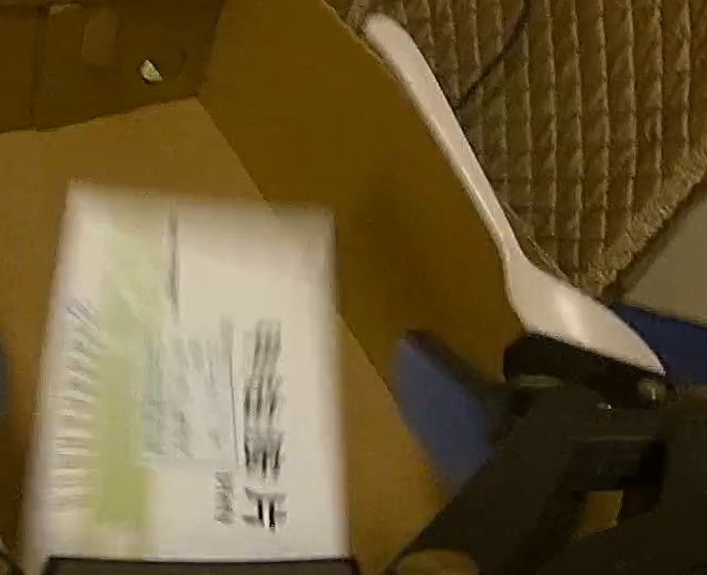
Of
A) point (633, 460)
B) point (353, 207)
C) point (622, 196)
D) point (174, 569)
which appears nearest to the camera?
point (174, 569)

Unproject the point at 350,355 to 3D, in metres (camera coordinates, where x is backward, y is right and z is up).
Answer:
(-0.402, -0.001, -0.035)

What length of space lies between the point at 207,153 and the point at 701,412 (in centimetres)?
38.5

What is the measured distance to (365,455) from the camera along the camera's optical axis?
1.230 feet

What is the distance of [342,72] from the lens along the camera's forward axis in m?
0.358

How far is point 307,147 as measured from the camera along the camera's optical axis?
395 mm

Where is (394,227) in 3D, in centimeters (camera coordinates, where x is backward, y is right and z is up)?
(-36.1, 1.9, 2.7)

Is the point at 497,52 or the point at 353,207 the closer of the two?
the point at 353,207

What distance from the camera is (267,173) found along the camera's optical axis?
1.412ft

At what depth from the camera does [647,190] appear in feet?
2.307

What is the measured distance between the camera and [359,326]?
1.317ft

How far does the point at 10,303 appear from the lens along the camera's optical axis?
1.147ft

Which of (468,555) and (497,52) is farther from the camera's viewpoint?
(497,52)

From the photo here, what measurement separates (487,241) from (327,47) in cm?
12.5

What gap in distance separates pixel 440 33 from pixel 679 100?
28.3cm

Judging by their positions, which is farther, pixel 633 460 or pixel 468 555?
pixel 633 460

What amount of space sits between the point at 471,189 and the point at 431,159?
0.024 meters

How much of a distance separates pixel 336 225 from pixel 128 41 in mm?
149

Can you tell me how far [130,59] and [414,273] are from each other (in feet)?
0.644

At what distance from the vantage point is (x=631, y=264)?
0.745 metres

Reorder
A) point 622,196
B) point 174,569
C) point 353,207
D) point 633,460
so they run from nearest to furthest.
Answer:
point 174,569
point 633,460
point 353,207
point 622,196

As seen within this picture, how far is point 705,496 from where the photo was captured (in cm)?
7.4

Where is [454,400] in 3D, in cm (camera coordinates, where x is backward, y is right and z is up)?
(-11.8, 1.5, -1.7)
